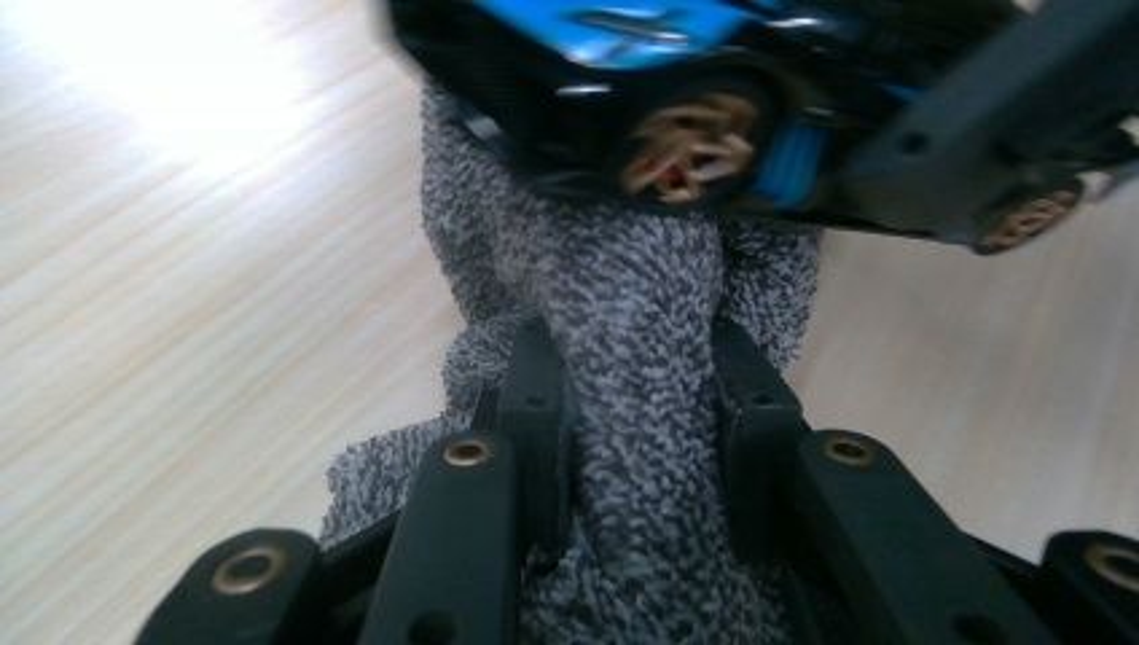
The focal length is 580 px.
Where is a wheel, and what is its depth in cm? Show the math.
Location: (689, 151)
Opposite edges: (619, 184), (773, 107)
Size in pixels = √((773 - 619)² + (184 - 107)²) = 172 px
Actual size ≈ 2.1 cm
Distance from the camera = focal length · actual size / size in pixels = 580 · 2.1 / 172 = 7.1 cm
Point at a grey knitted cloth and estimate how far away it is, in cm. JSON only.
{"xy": [627, 275], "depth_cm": 7.6}
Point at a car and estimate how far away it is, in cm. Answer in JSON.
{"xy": [678, 106], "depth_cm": 6.7}
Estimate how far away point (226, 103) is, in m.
0.200
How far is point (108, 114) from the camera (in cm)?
19.3
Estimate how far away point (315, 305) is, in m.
0.163
